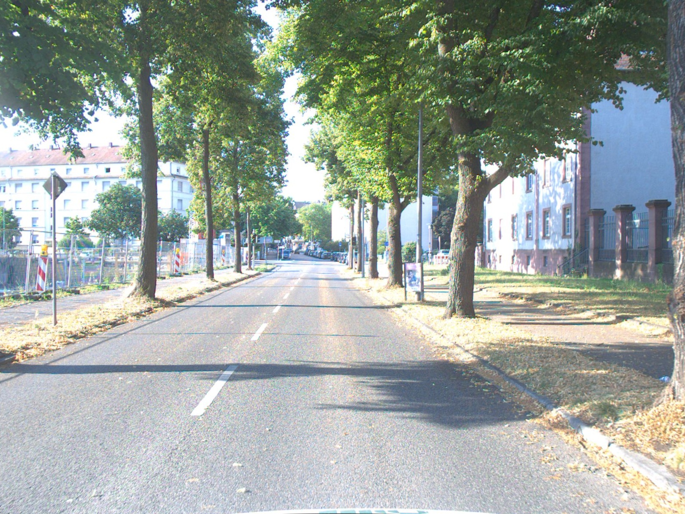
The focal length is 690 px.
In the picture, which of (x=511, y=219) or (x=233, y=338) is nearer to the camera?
(x=233, y=338)

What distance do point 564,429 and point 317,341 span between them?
6890 mm

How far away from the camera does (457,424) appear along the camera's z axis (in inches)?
256

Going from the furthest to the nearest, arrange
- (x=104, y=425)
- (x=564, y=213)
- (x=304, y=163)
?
1. (x=304, y=163)
2. (x=564, y=213)
3. (x=104, y=425)

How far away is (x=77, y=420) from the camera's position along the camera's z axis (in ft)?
21.8

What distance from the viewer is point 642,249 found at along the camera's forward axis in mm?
33474

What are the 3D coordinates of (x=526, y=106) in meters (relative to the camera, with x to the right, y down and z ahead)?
(3.66, -2.86, 13.75)

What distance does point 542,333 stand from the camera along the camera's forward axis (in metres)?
13.3

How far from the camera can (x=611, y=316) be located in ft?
50.8

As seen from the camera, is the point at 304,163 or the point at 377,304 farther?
the point at 304,163

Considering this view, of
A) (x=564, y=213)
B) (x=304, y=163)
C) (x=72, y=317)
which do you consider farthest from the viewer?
(x=304, y=163)

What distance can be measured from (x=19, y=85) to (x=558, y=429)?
26.5 ft

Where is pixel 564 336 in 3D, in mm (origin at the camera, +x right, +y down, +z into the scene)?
(4103, 1400, 12846)

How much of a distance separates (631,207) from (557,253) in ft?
31.8

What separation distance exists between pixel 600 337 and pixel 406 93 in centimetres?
628

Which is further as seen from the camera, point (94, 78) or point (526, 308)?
point (526, 308)

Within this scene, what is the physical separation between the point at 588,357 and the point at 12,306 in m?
16.1

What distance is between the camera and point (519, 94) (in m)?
13.8

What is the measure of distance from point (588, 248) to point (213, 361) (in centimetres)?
3394

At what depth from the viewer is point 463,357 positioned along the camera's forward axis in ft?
35.1

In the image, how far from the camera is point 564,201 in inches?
1704

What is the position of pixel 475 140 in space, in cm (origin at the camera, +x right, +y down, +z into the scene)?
(271, -225, 1406)

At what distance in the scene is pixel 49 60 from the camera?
965 cm
